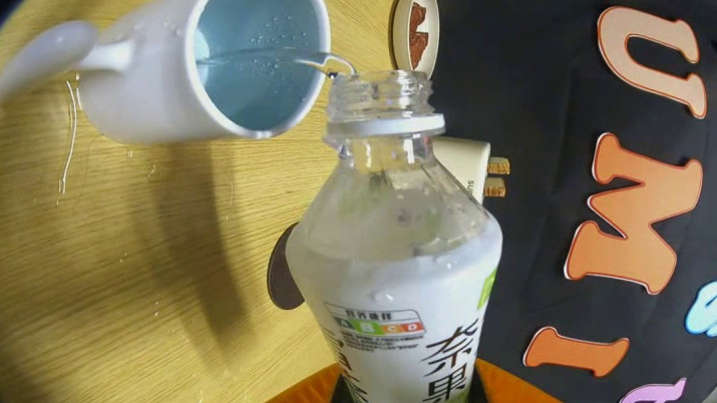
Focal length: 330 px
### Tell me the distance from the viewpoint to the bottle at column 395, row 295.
The depth is 7.2cm.

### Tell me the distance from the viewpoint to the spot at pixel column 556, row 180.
The depth is 58.7cm.

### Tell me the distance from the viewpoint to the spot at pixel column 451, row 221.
The depth is 8.0cm.

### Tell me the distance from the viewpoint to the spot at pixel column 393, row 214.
The depth is 8.2cm.

